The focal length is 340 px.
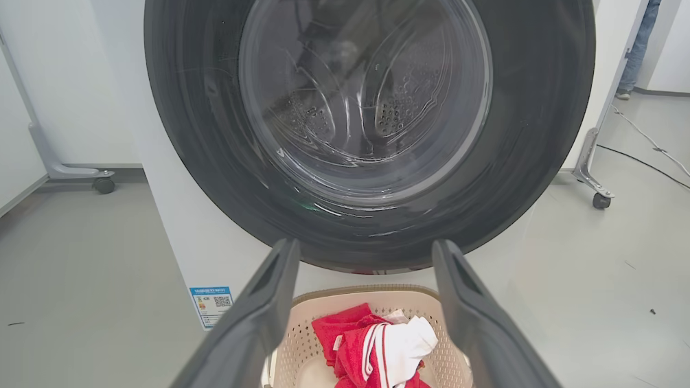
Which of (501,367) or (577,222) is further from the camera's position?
(577,222)

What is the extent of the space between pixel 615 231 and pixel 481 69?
0.94 meters

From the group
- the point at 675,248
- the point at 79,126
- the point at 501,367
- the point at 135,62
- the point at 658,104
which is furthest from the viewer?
the point at 658,104

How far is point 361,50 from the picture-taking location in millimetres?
441

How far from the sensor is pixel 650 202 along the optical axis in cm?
114.2

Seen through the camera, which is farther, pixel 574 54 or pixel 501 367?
pixel 574 54

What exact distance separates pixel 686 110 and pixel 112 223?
381.7cm

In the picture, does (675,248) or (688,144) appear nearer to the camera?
(675,248)

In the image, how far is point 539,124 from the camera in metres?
0.36

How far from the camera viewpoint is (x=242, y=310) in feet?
0.25

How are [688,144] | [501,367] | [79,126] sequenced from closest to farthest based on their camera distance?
[501,367]
[79,126]
[688,144]

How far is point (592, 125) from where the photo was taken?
1.11 metres

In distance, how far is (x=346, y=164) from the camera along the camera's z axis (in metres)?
0.52

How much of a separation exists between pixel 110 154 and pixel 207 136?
0.99 meters

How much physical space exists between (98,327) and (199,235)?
0.38 meters

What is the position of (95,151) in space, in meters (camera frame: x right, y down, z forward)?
(-0.843, -0.143, 1.198)

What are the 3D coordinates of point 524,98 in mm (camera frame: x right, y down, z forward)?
(202, -107, 365)

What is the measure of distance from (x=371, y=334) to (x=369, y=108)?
33.1 centimetres

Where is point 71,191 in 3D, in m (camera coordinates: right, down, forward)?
(-0.974, -0.009, 1.250)

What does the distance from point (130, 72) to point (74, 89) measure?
2.946 feet

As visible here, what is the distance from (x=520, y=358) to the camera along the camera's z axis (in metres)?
0.06

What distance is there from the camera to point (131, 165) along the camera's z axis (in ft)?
4.02

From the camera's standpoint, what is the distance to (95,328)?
694mm
